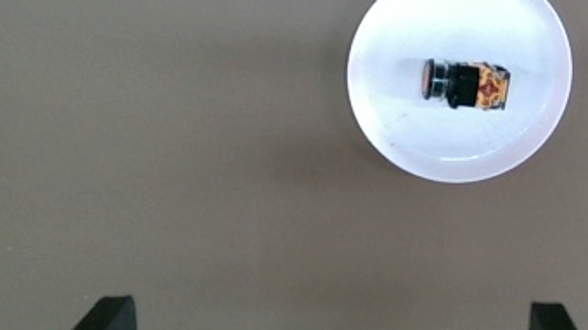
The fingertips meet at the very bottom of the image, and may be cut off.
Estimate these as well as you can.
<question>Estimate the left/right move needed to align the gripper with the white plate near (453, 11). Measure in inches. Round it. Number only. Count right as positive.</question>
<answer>3</answer>
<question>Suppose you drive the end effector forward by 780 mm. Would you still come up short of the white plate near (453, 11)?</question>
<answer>No.</answer>
